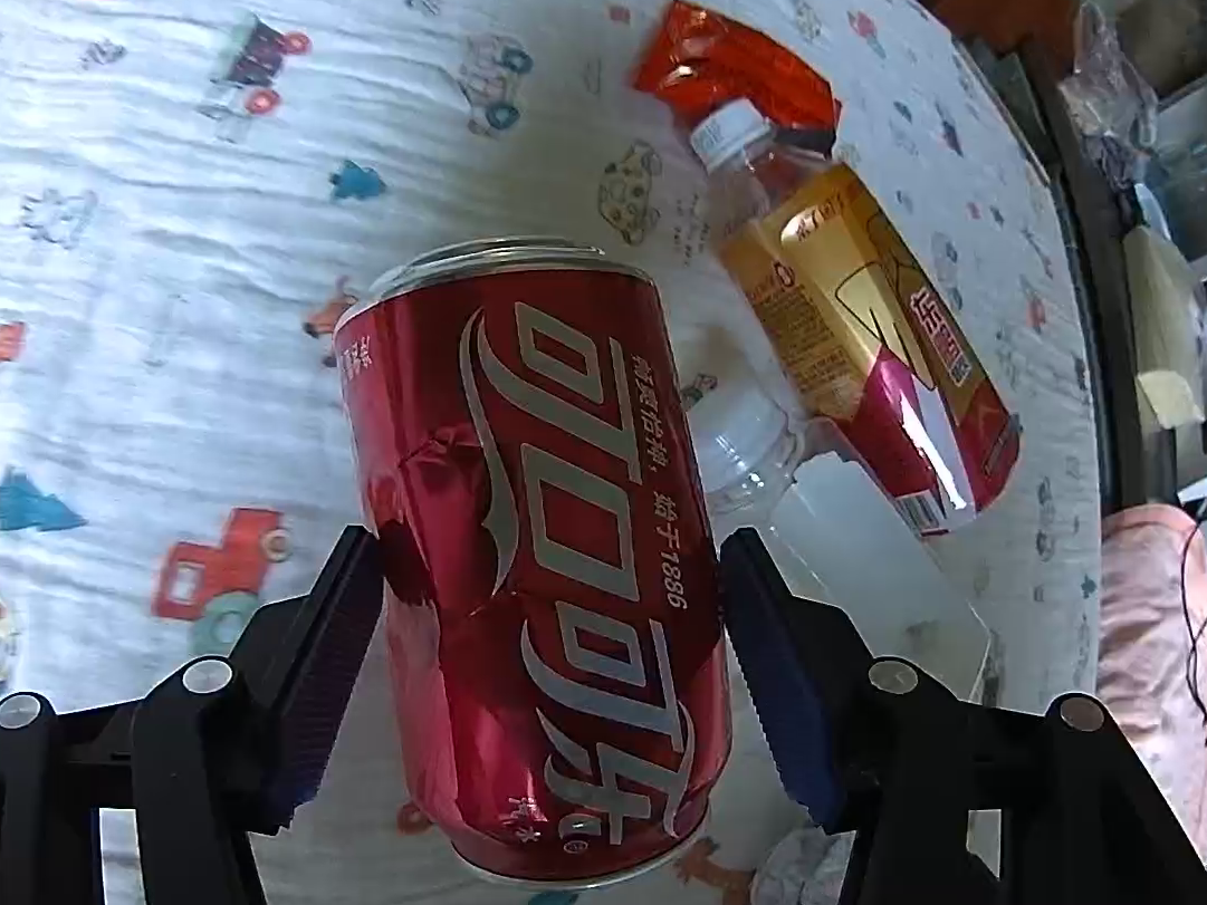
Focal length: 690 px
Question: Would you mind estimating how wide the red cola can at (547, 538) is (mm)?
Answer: 57 mm

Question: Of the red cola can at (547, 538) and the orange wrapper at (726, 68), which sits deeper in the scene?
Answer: the orange wrapper

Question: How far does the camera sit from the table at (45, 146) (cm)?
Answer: 17.0 cm

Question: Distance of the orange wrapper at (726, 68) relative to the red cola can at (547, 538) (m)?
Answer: 0.232 m

